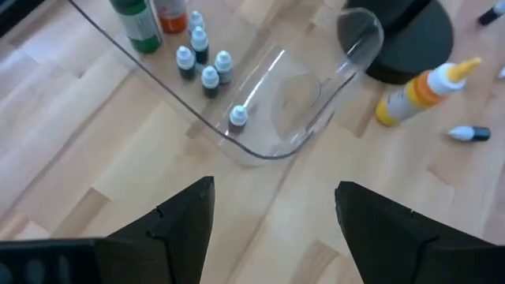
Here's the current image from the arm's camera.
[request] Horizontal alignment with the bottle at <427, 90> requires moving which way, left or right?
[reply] Right.
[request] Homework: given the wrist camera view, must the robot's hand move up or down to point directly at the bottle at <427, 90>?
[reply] Up.
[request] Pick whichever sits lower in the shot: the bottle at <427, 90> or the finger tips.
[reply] The finger tips.
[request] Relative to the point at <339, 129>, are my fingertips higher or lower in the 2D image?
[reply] Lower.
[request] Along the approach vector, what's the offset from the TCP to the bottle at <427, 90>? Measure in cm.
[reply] Around 15.1 centimetres.
